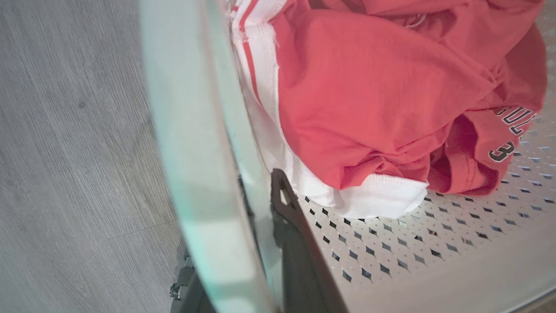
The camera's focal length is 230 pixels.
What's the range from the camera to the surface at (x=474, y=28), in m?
About 0.127 m.
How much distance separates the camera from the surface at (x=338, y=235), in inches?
Depth: 6.8 in.
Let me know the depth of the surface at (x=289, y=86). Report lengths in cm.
11.5 cm or so.
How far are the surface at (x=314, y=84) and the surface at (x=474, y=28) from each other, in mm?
Roughly 102 mm.
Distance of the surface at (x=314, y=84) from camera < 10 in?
yes
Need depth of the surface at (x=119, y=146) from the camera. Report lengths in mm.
It's about 367 mm away.
